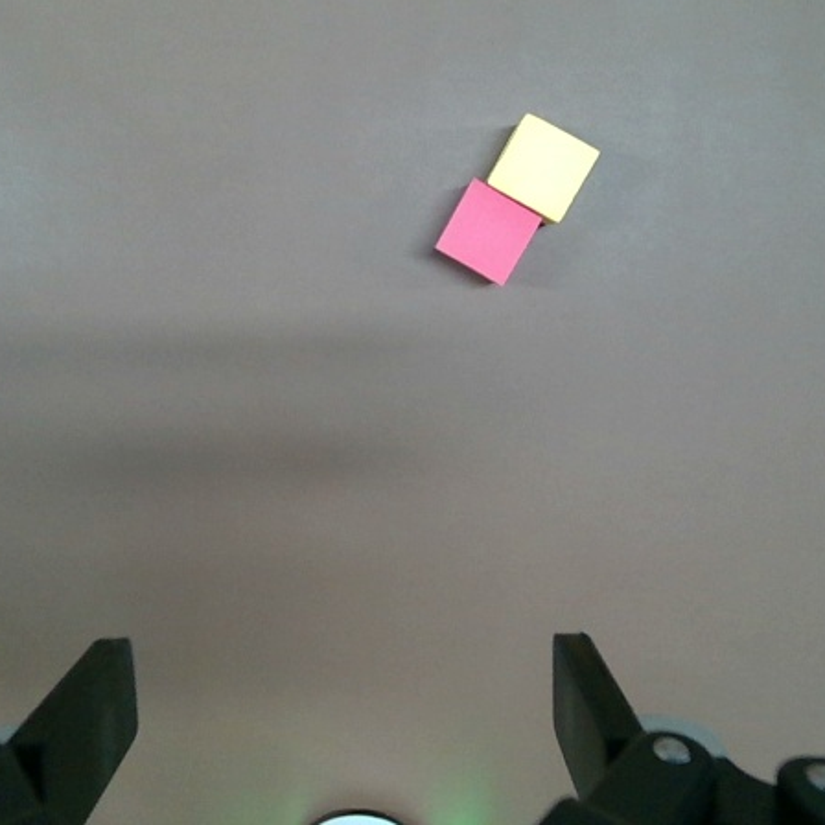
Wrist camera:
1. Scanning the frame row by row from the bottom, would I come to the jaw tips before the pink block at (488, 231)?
Yes.
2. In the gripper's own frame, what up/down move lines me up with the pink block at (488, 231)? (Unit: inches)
The TCP, moving up or down in gripper coordinates to center on the pink block at (488, 231), needs to go 5.2 inches up.
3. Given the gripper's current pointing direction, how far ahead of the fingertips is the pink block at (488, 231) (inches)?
For the fingertips to be even with the pink block at (488, 231), the arm must advance 15.4 inches.
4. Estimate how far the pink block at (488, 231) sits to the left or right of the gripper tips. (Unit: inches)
The TCP must translate sideways to align with the pink block at (488, 231), by 3.4 inches to the right.
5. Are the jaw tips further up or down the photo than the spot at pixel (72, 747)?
In the photo, the jaw tips appear further up.
